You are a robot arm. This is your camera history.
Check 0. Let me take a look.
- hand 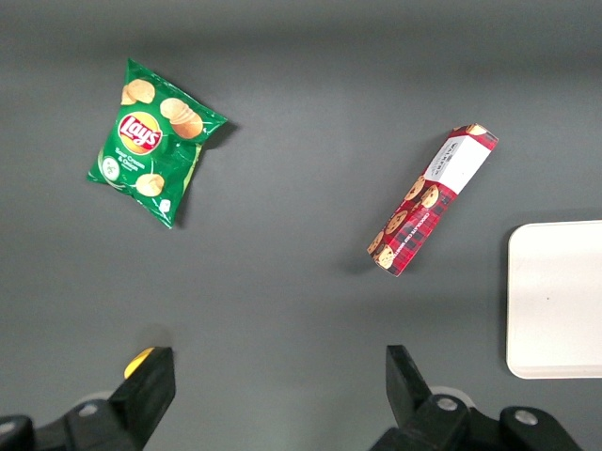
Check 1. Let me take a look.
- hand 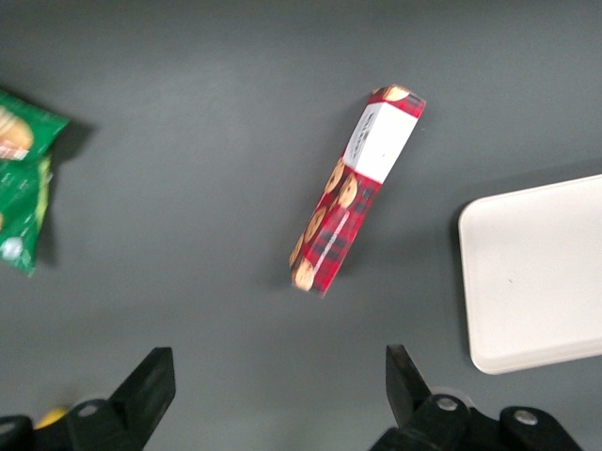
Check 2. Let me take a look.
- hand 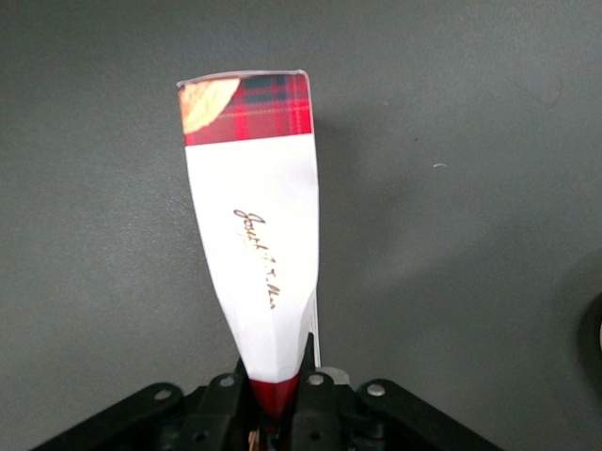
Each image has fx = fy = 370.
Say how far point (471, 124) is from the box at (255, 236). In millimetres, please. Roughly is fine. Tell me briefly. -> approx 140mm
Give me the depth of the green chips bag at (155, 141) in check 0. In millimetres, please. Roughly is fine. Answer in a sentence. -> That's 555mm.
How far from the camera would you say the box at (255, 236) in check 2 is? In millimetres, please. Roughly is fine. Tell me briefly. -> Around 111mm.
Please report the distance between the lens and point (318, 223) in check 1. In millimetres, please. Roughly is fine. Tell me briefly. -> Close to 413mm.
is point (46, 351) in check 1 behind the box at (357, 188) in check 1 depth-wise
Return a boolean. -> True
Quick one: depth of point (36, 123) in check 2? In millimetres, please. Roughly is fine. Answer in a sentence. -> That's 196mm.
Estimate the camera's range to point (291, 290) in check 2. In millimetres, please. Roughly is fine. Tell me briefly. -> Around 114mm.
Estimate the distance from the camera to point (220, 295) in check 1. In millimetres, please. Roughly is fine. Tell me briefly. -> 497mm.
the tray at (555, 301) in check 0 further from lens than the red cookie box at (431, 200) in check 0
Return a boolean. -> True
